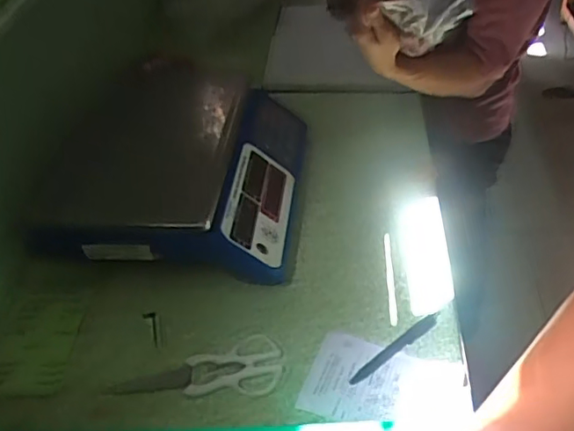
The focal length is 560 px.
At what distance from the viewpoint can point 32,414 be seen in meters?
0.636

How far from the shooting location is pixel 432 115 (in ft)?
3.142

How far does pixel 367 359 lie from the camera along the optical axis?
2.120 ft

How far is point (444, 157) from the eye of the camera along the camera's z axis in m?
1.051

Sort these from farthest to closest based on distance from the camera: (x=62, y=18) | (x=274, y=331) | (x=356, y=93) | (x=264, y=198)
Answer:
(x=356, y=93), (x=62, y=18), (x=264, y=198), (x=274, y=331)

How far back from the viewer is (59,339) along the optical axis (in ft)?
2.355

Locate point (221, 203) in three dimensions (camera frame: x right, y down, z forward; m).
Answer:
(-0.082, -0.015, 0.712)

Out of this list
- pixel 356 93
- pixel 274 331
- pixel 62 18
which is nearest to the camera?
pixel 274 331

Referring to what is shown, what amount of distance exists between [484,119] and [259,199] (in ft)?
1.694

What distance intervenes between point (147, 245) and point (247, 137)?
213mm

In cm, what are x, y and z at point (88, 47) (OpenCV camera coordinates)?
(-33.1, -28.0, 96.5)

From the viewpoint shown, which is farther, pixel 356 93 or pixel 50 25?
pixel 356 93

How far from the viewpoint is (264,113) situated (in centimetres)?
85.8

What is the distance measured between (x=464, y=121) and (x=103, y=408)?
29.75 inches

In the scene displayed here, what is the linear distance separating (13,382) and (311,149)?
0.537 meters

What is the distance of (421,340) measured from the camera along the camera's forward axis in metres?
0.657

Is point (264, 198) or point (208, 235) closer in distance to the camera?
point (208, 235)

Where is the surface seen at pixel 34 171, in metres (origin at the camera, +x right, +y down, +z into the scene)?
(-0.483, -0.085, 1.115)

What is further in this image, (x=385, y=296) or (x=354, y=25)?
(x=354, y=25)

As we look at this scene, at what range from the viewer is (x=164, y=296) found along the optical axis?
2.389 ft

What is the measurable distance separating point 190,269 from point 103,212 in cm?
52.4

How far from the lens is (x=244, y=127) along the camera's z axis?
2.627 ft

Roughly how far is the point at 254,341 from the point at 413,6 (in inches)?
18.77
